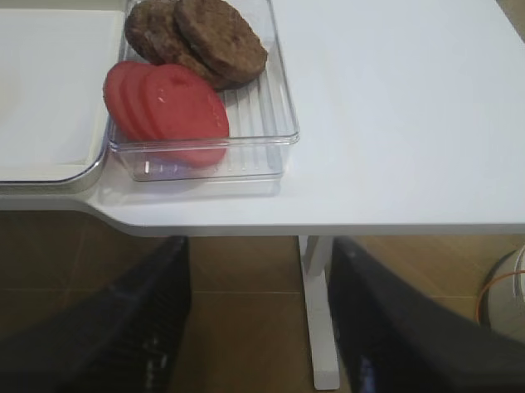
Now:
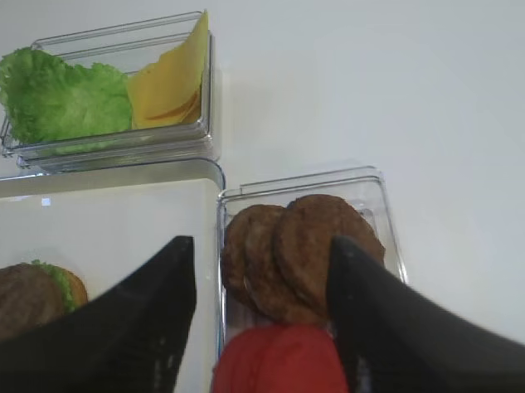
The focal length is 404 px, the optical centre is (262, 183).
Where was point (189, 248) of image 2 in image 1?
on the gripper
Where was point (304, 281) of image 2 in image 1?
[198, 31]
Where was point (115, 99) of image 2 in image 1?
out of view
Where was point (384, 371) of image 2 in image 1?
on the gripper
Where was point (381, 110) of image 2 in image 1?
out of view
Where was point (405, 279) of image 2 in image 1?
[280, 80]
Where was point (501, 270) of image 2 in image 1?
[352, 81]
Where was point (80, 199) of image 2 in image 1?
out of view
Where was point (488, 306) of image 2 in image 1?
[341, 99]
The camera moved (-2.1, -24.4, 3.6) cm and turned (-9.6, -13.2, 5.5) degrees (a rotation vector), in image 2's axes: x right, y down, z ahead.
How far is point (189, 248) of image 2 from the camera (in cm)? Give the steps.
Same point in image 1: it moves with the camera, so can't triangulate
Estimated depth ~ 11.0 cm
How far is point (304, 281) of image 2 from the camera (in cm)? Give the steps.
Same point in image 1: (198, 31)
Lens distortion: small
With the camera's turn undone = (198, 31) rotated by (9.6, 13.2, -5.5) degrees = (272, -46)
Disparity in y = -46 - 281 = -327 px
Pixels from centre = -46 - 183 = -229 px
Depth = (focal length * move down - pixels from centre * move ahead) / disparity = (404 * (-24.4) - (-229) * 3.6) / (-327) = (-9857.6 - (-824.4)) / (-327) = -9033.2 / (-327) = 27.6 cm
